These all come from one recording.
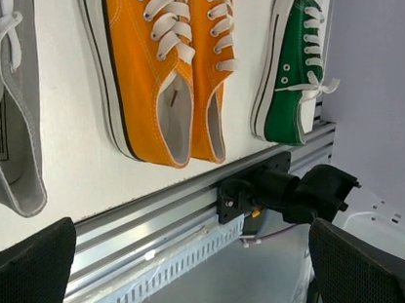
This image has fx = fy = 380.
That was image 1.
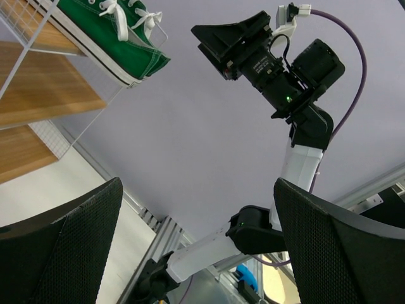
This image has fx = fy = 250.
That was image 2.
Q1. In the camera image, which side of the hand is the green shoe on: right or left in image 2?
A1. Left.

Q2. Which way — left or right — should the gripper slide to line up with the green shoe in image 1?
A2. Right.

